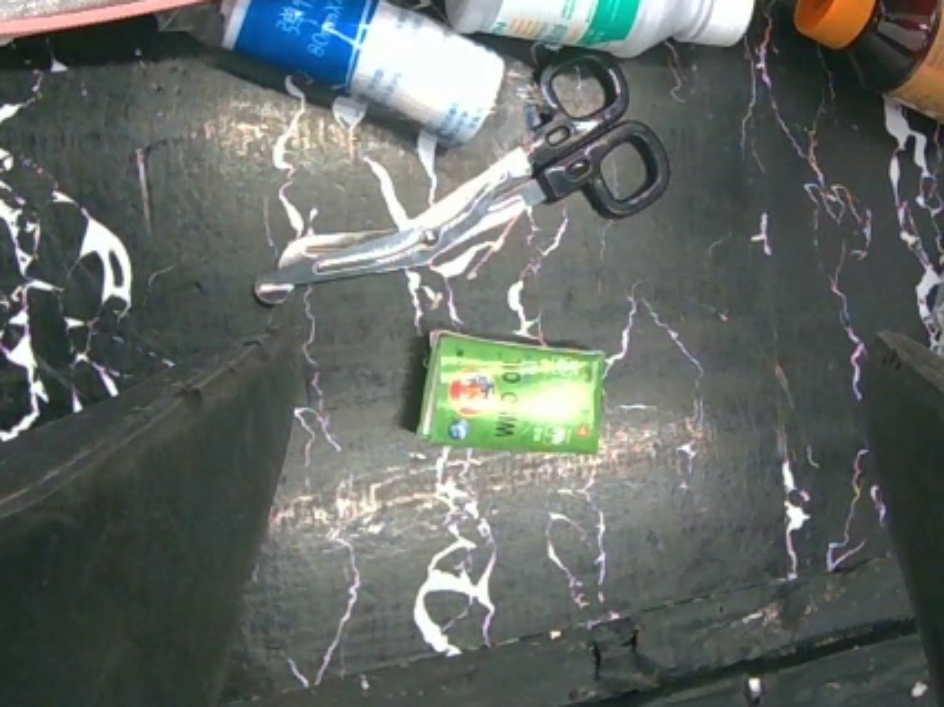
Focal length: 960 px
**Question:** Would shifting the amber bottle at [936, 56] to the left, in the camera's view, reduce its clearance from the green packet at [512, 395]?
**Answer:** yes

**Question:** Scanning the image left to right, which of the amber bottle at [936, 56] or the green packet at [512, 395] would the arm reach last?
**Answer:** the amber bottle

